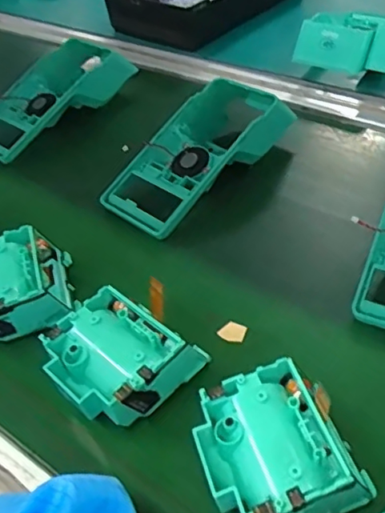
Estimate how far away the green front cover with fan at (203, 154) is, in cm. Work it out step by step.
Endpoints: (129, 223), (262, 90)
Physical size ≈ 17.1 cm
Size in pixels = sqrt((262 - 129)^2 + (223 - 90)^2) = 188 px
Focal length ≈ 560 px
Distance = focal length * physical size / size in pixels = 560 * 17.1 / 188 = 50.9 cm
